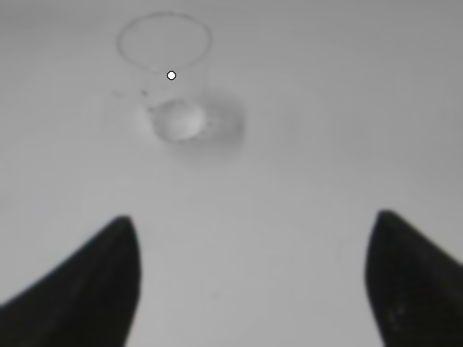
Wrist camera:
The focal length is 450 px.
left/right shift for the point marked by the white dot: Left: 6 centimeters
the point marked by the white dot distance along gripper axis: 23 centimeters
